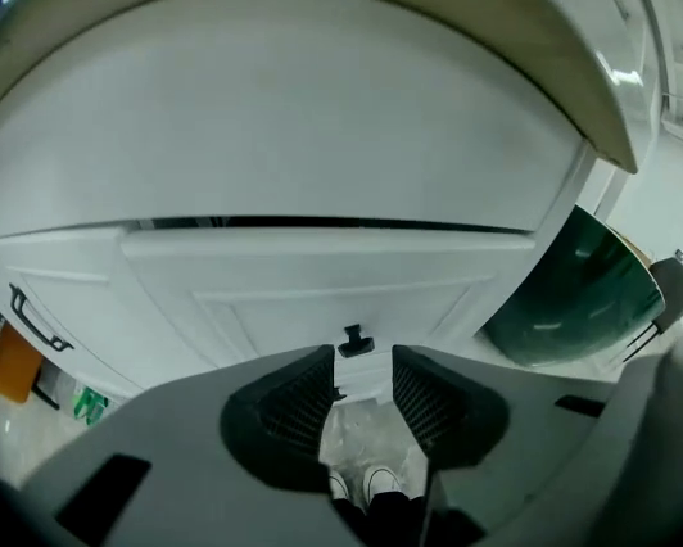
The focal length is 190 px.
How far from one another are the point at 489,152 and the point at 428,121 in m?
0.041

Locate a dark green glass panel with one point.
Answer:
(584, 299)

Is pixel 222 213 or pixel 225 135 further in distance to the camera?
pixel 222 213

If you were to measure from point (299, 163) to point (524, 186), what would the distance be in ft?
0.447

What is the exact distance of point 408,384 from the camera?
8.7 cm

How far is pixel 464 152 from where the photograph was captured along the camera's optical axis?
0.069 m

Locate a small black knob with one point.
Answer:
(356,340)

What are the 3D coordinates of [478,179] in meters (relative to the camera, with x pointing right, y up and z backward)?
(0.072, 0.049, -0.080)

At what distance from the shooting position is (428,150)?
0.068 m

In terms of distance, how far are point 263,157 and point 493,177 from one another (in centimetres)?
11.5

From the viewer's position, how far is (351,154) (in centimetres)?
6.7

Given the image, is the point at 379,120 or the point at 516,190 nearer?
the point at 379,120

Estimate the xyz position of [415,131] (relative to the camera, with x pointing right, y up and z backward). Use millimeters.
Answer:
(29, 57, -62)

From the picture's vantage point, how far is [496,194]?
88 millimetres

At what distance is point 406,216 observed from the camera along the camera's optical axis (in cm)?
9.1

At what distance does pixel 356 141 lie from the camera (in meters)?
0.063

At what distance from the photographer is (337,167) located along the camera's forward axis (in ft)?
0.229

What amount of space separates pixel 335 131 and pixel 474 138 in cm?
6.5
